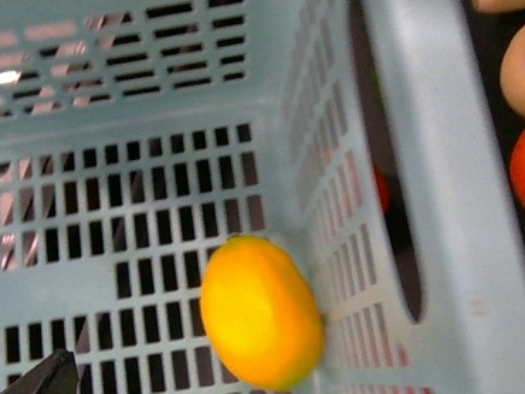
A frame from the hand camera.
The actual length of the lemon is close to 8.4 cm.
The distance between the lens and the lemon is 28.2 cm.
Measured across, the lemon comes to 5.9 cm.
